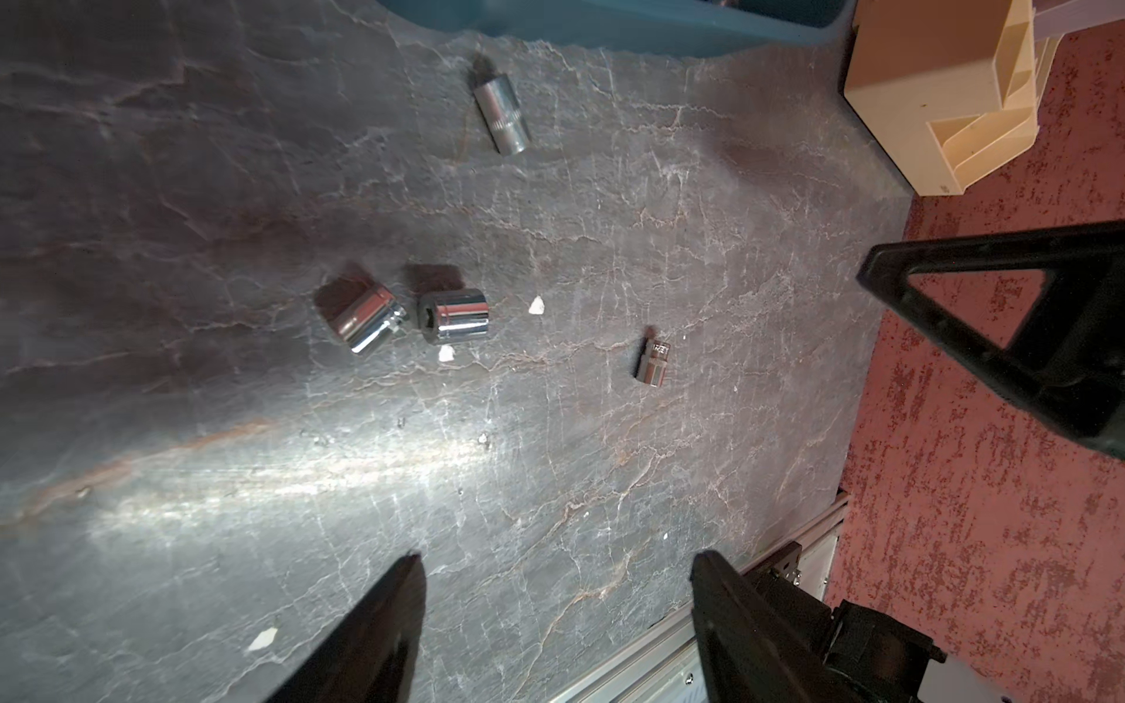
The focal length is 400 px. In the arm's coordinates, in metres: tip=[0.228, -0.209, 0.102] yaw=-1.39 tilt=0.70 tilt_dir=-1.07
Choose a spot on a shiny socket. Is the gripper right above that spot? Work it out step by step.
Shiny socket: pixel (451, 311)
Where the gripper would land: (418, 432)
Error right in the image ≈ 0.010 m
Error up in the image ≈ 0.048 m
Image right, in the arm's axes = (cos(yaw), sin(yaw)) = (cos(-1.39), sin(-1.39)) = (0.180, -0.984)
Image up, in the arm's axes = (-sin(yaw), cos(yaw)) = (0.984, 0.180)
Move = error right * image right + error up * image up = 0.010 * (0.180, -0.984) + 0.048 * (0.984, 0.180) = (0.049, -0.001) m
New position = tip + move = (0.228, -0.209) + (0.049, -0.001) = (0.277, -0.210) m
Length of the move = sqrt(0.049^2 + (-0.001)^2) = 0.049 m
Lined up (within 0.02 m)? 0.049 >= 0.02, so no
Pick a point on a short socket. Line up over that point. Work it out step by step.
Short socket: pixel (365, 326)
Where the gripper would land: (418, 432)
Error right in the image ≈ -0.018 m
Error up in the image ≈ 0.047 m
Image right, in the arm's axes = (cos(yaw), sin(yaw)) = (cos(-1.39), sin(-1.39)) = (0.180, -0.984)
Image up, in the arm's axes = (-sin(yaw), cos(yaw)) = (0.984, 0.180)
Move = error right * image right + error up * image up = -0.018 * (0.180, -0.984) + 0.047 * (0.984, 0.180) = (0.043, 0.026) m
New position = tip + move = (0.228, -0.209) + (0.043, 0.026) = (0.271, -0.183) m
Length of the move = sqrt(0.043^2 + 0.026^2) = 0.050 m
Lined up before the move (within 0.02 m)? 0.050 >= 0.02, so no
